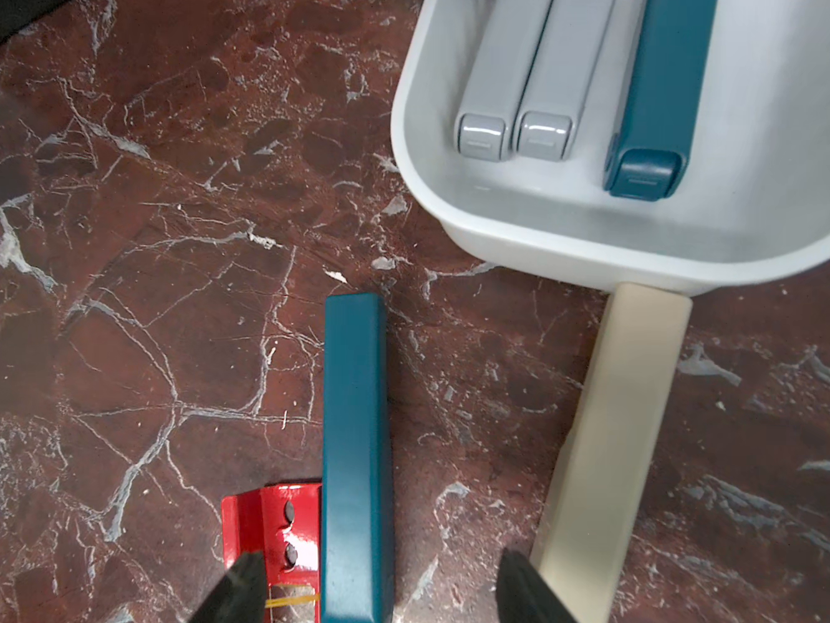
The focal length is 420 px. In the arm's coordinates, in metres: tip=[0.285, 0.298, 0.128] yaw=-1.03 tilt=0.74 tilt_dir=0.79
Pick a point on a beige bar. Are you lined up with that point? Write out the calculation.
Beige bar: pixel (613, 444)
Where the gripper would land, going straight down: (431, 509)
Gap right in the picture ≈ 0.073 m
Gap up in the picture ≈ 0.028 m
Picture right, in the arm's axes = (cos(yaw), sin(yaw)) = (cos(-1.03), sin(-1.03)) = (0.515, -0.857)
Picture up, in the arm's axes = (-sin(yaw), cos(yaw)) = (0.857, 0.515)
Move = gap right × picture right + gap up × picture up = 0.073 × (0.515, -0.857) + 0.028 × (0.857, 0.515) = (0.062, -0.048) m
New position = tip + move = (0.285, 0.298) + (0.062, -0.048) = (0.347, 0.250) m
Distance to move = √(0.062² + (-0.048)²) = 0.078 m
Lined up (within 0.02 m)? 0.078 ≥ 0.02, so no
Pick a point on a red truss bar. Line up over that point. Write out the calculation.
Red truss bar: pixel (270, 522)
Where the gripper would land, going straight down: (431, 509)
Gap right in the picture ≈ -0.084 m
Gap up in the picture ≈ -0.009 m
Picture right, in the arm's axes = (cos(yaw), sin(yaw)) = (cos(-1.03), sin(-1.03)) = (0.515, -0.857)
Picture up, in the arm's axes = (-sin(yaw), cos(yaw)) = (0.857, 0.515)
Move = gap right × picture right + gap up × picture up = -0.084 × (0.515, -0.857) + (-0.009) × (0.857, 0.515) = (-0.051, 0.067) m
New position = tip + move = (0.285, 0.298) + (-0.051, 0.067) = (0.234, 0.365) m
Distance to move = √((-0.051)² + 0.067²) = 0.084 m
Lined up already (within 0.02 m)? 0.084 ≥ 0.02, so no
